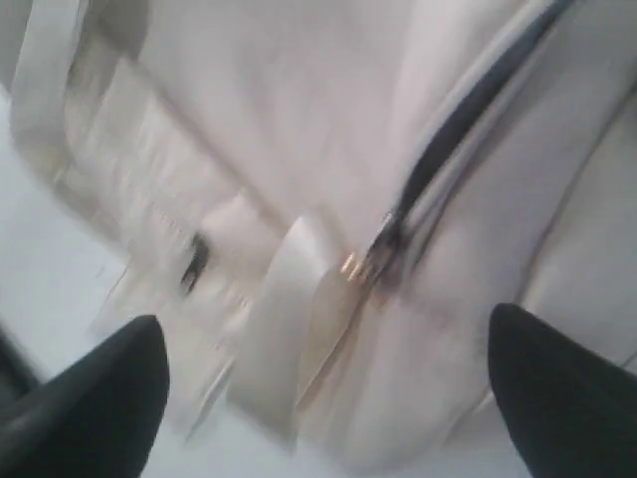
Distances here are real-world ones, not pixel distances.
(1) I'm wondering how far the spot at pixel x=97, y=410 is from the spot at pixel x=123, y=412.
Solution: 1.1 centimeters.
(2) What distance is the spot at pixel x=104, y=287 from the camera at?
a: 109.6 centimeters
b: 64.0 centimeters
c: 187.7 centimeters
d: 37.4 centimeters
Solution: d: 37.4 centimeters
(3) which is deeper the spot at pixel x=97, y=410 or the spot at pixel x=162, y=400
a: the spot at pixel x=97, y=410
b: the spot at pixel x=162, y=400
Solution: b: the spot at pixel x=162, y=400
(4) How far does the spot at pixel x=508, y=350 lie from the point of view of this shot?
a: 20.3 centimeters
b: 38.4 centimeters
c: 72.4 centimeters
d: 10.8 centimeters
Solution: d: 10.8 centimeters
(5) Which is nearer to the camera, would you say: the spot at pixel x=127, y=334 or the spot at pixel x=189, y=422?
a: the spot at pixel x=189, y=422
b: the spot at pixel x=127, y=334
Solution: b: the spot at pixel x=127, y=334
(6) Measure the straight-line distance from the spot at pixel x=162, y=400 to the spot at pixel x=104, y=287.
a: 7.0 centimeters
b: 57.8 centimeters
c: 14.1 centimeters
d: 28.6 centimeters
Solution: d: 28.6 centimeters
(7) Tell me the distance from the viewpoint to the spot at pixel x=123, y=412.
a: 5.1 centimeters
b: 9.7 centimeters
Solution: b: 9.7 centimeters
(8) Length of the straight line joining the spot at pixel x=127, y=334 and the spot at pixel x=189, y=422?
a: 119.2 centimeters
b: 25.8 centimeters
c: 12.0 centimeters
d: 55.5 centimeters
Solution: b: 25.8 centimeters
